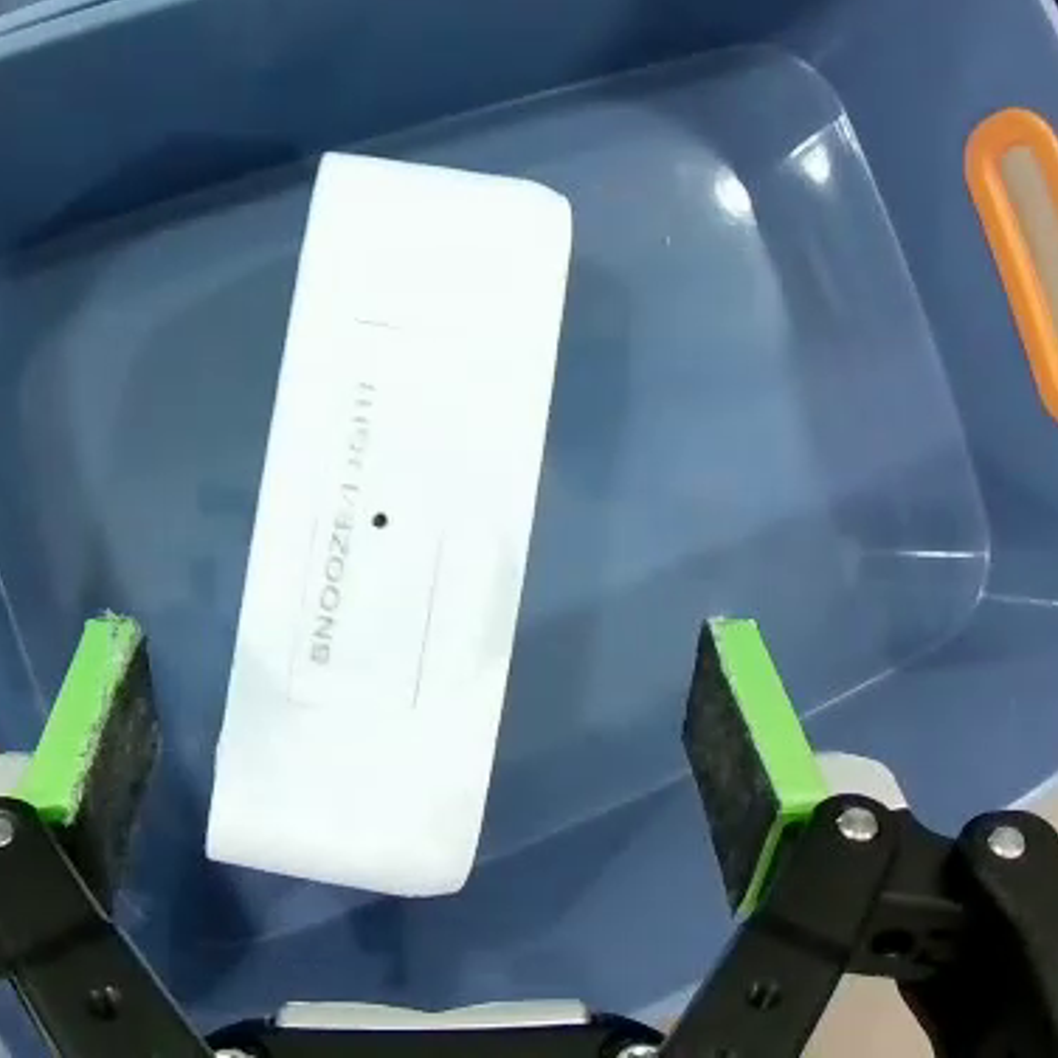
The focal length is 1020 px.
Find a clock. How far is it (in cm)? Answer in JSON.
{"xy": [392, 552], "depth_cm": 16.8}
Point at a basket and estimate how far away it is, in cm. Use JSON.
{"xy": [1053, 285], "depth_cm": 21.3}
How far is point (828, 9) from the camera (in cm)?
24.1
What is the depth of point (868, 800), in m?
0.094
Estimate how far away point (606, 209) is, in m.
0.261
